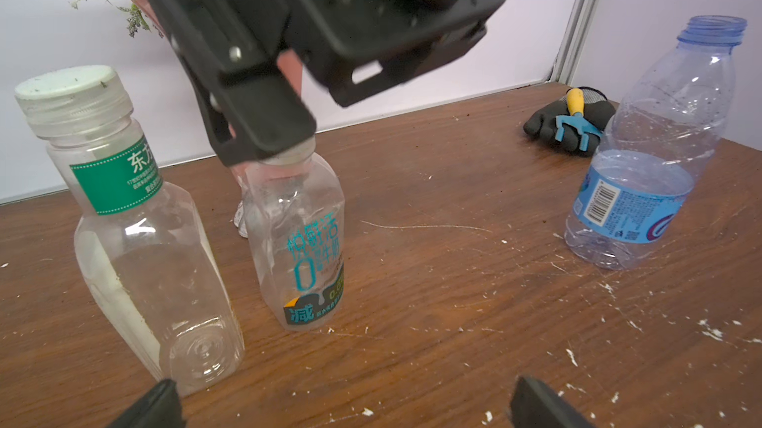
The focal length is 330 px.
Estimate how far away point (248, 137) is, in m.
0.09
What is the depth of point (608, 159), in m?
0.27
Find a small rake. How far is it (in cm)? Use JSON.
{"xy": [575, 117], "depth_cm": 50.2}
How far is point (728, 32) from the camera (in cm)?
21.6
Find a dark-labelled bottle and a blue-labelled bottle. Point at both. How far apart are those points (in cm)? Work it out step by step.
Dark-labelled bottle: at (302, 245), depth ≈ 23.3 cm
Blue-labelled bottle: at (636, 183), depth ≈ 26.3 cm
Difference across the image ≈ 26.4 cm
Depth difference = 26.3 − 23.3 = 3.0 cm
Straight-line distance = √(difference across the image² + depth difference²) = √(26.4² + 3.0²) = 26.6 cm
